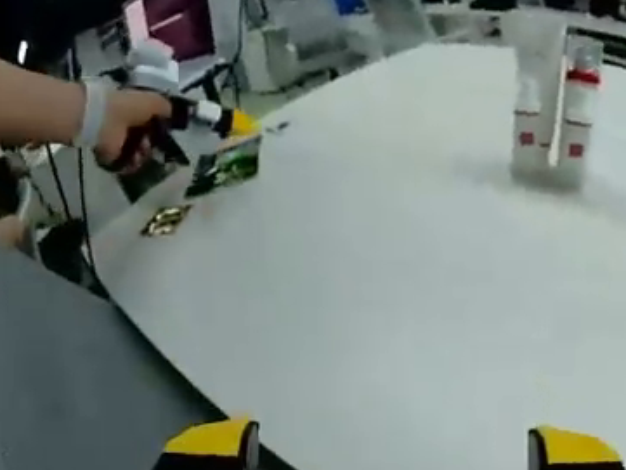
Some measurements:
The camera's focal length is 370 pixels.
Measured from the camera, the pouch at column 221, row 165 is 567 millimetres away.
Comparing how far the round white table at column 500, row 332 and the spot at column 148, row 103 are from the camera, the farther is the spot at column 148, row 103.
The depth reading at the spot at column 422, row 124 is 521 millimetres.
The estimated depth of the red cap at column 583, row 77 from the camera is 261 millimetres.
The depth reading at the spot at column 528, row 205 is 320 millimetres.
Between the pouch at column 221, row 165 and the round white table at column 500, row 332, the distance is 476 millimetres.
